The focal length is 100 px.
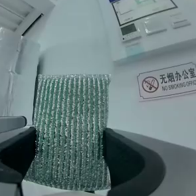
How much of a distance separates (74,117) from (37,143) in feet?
0.143

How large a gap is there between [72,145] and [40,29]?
4.275ft

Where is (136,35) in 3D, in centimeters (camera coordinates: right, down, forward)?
(17.8, -25.4, 38.4)

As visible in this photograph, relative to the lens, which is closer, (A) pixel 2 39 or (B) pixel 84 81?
(B) pixel 84 81

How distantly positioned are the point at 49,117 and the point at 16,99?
59.1 cm

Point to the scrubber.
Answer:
[72,127]

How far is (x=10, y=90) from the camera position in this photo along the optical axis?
0.450m

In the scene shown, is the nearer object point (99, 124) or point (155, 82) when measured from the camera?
point (99, 124)

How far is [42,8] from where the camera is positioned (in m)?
0.788

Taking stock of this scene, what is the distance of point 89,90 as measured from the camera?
0.099m

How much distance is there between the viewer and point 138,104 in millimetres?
413

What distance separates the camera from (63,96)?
0.095m

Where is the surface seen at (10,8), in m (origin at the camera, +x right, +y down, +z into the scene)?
(-1.246, -1.347, 0.740)

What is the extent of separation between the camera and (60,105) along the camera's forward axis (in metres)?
0.093

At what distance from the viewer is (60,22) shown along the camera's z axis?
0.708 meters

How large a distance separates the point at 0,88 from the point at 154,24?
850 mm

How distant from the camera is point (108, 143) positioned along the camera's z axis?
0.084m

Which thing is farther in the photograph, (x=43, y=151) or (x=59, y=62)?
(x=59, y=62)
